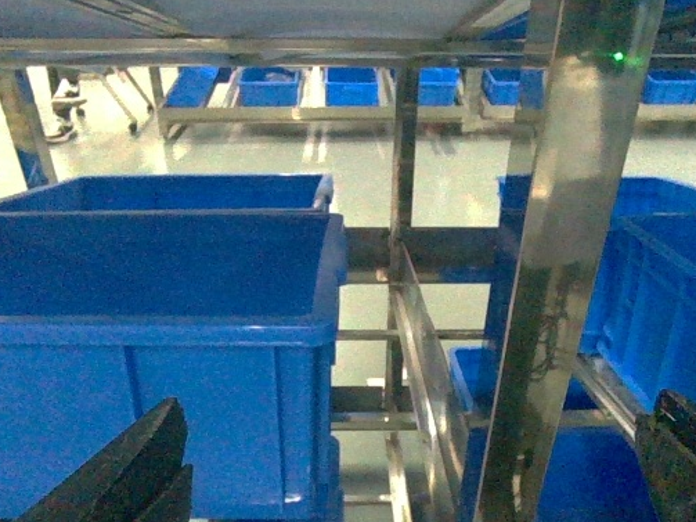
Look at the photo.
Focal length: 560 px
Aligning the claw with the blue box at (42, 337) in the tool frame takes 21.4 centimetres left and 14.1 centimetres down.
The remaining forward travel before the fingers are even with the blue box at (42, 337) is 21.1 centimetres.
